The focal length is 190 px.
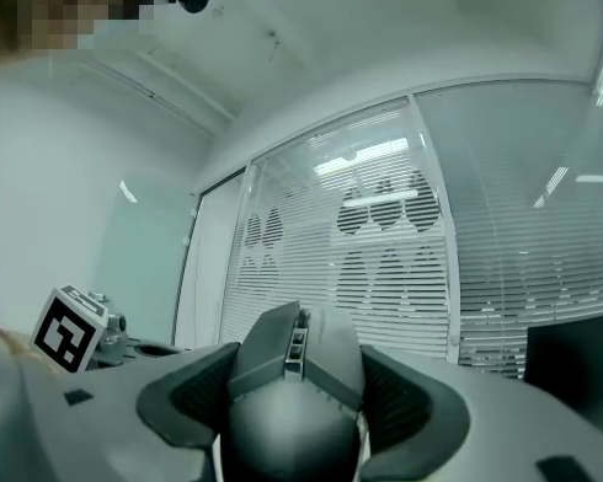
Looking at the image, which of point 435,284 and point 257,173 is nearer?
point 435,284

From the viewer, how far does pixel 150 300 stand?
1432mm

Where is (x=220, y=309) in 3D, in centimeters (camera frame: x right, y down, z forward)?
(-52.2, 43.7, 110.0)

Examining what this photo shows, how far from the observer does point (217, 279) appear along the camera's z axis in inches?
54.88

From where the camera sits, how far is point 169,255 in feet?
5.374

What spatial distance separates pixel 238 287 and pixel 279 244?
16.47 inches

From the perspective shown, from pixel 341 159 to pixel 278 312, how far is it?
1.022m

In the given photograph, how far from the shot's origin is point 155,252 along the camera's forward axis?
5.082 ft

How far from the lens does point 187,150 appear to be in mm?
1948

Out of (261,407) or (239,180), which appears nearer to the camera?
(261,407)

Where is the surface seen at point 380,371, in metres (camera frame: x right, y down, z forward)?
(0.036, 0.060, 0.070)

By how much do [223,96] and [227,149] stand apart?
79.6cm

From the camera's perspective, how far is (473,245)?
0.503 metres

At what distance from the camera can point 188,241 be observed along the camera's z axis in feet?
5.932

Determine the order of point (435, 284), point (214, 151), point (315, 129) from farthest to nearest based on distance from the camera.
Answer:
point (214, 151) > point (315, 129) > point (435, 284)

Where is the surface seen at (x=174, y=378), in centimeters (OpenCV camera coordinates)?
(-4.8, 5.1, 5.2)

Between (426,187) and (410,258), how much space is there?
12.36 inches

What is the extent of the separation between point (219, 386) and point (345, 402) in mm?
60

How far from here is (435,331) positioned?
51.0cm

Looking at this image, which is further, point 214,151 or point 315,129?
point 214,151

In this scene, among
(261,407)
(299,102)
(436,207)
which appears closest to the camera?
(261,407)

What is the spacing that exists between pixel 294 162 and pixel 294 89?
3.119 ft

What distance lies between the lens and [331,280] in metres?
0.814
